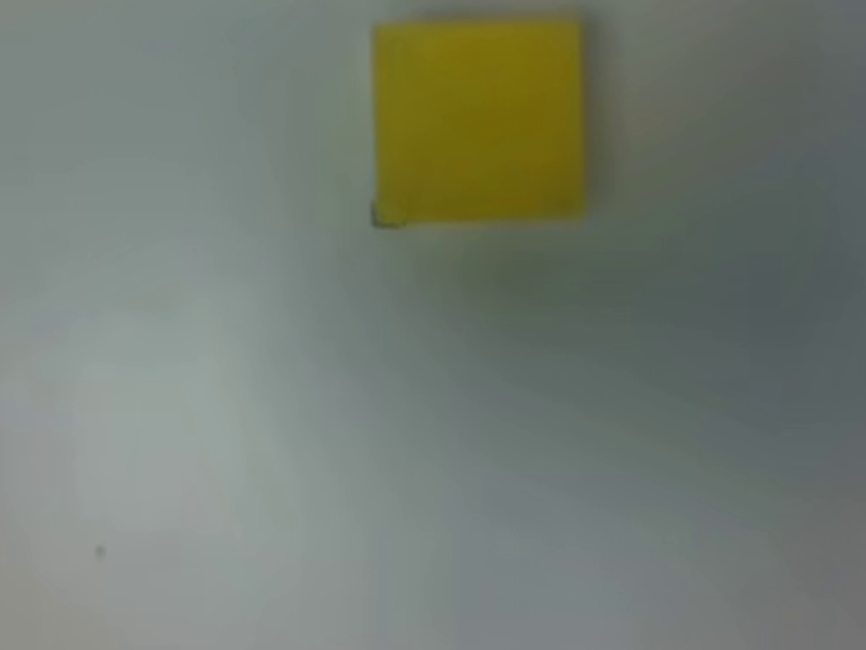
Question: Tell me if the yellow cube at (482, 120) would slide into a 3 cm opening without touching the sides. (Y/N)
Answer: N

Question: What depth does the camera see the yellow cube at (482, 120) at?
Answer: About 27.3 cm.

